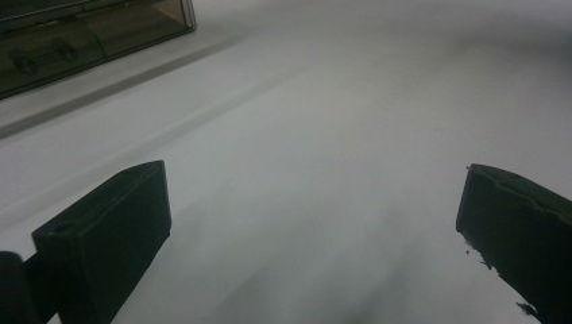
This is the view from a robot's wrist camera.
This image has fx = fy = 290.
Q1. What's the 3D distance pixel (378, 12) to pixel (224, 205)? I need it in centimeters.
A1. 27.4 centimeters

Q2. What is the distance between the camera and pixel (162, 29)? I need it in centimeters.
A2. 24.4 centimeters

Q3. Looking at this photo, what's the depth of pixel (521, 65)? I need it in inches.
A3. 9.9 inches

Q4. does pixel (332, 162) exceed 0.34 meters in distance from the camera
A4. No

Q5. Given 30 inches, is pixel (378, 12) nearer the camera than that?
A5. Yes

